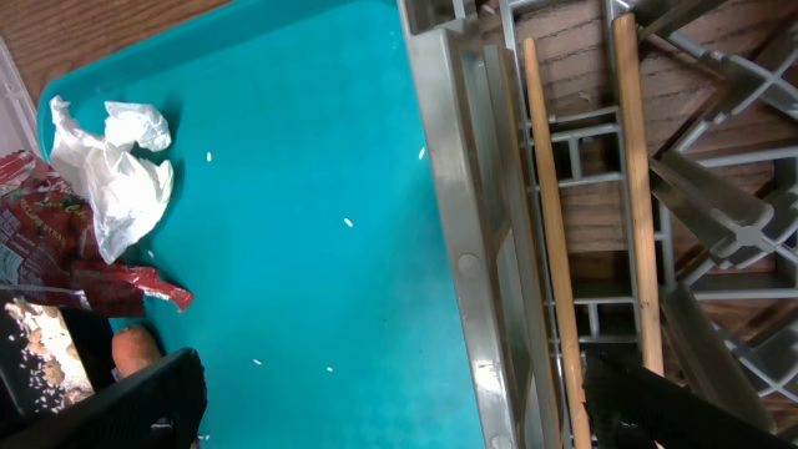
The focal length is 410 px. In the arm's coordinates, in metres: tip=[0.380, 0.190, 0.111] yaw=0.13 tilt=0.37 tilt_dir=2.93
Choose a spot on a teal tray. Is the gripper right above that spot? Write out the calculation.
Teal tray: at (276, 80)
Spot straight below the gripper: (477, 228)
Gap right in the image: about -0.111 m
Gap up in the image: about 0.069 m
Image right, in the arm's axes = (cos(yaw), sin(yaw)) = (cos(0.13), sin(0.13)) = (0.992, 0.130)
Image up, in the arm's axes = (-sin(yaw), cos(yaw)) = (-0.130, 0.992)
Move = gap right * image right + gap up * image up = -0.111 * (0.992, 0.130) + 0.069 * (-0.130, 0.992) = (-0.119, 0.054) m
Target = tip + move = (0.380, 0.190) + (-0.119, 0.054) = (0.261, 0.244) m
Distance to move = sqrt((-0.119)^2 + 0.054^2) = 0.131 m
Lined up (within 0.02 m)? 0.131 >= 0.02, so no
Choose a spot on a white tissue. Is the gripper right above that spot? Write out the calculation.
White tissue: at (122, 185)
Spot straight below the gripper: (477, 228)
Gap right in the image: about -0.208 m
Gap up in the image: about 0.009 m
Image right, in the arm's axes = (cos(yaw), sin(yaw)) = (cos(0.13), sin(0.13)) = (0.992, 0.130)
Image up, in the arm's axes = (-sin(yaw), cos(yaw)) = (-0.130, 0.992)
Move = gap right * image right + gap up * image up = -0.208 * (0.992, 0.130) + 0.009 * (-0.130, 0.992) = (-0.208, -0.018) m
Target = tip + move = (0.380, 0.190) + (-0.208, -0.018) = (0.172, 0.172) m
Distance to move = sqrt((-0.208)^2 + (-0.018)^2) = 0.209 m
Lined up (within 0.02 m)? 0.209 >= 0.02, so no
